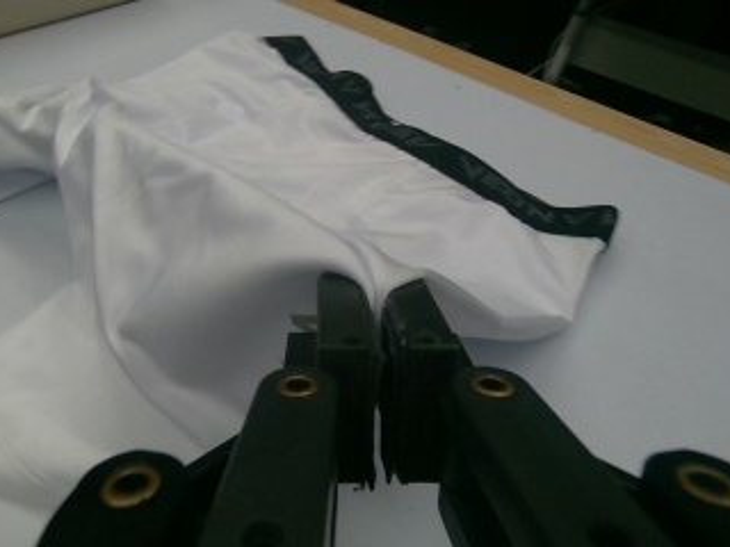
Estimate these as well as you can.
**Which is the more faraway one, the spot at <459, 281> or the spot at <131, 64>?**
The spot at <131, 64>

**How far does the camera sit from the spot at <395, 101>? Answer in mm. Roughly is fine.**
388 mm

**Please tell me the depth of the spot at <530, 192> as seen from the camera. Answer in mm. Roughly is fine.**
333 mm

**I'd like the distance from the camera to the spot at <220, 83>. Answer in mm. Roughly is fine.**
356 mm

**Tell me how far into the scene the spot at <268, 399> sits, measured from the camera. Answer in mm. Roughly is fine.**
67 mm

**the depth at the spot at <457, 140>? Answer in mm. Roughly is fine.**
362 mm

